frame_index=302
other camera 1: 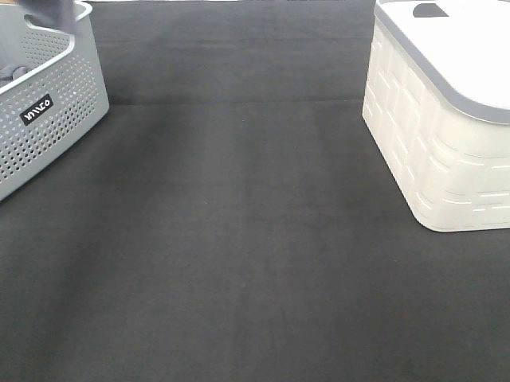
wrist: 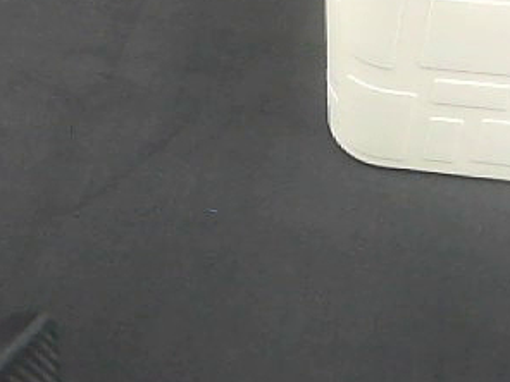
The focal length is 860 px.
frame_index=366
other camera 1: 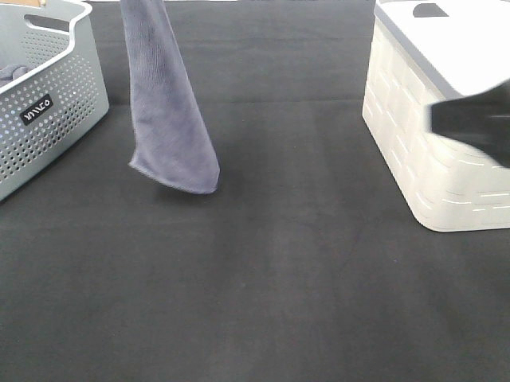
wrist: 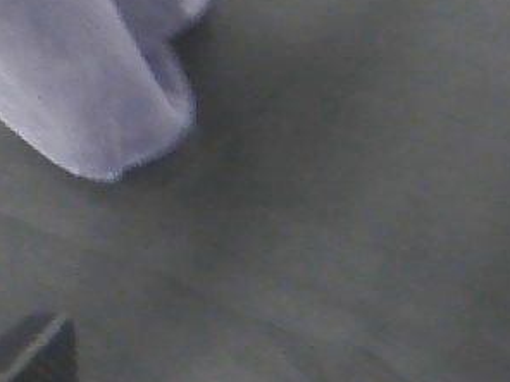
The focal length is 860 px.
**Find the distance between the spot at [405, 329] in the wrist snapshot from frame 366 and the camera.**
0.381 metres

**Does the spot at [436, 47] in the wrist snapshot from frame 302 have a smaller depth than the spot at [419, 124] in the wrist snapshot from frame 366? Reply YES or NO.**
YES

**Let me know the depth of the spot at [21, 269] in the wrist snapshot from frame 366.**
0.428 metres

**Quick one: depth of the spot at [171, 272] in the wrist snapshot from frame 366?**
0.415 metres

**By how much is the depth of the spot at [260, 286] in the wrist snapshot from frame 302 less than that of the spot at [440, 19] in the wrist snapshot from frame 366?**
0.093 metres

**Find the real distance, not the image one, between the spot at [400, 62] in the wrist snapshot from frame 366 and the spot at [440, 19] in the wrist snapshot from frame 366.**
0.042 metres

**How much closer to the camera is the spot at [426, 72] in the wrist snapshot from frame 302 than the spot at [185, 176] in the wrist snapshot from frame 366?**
0.075 metres

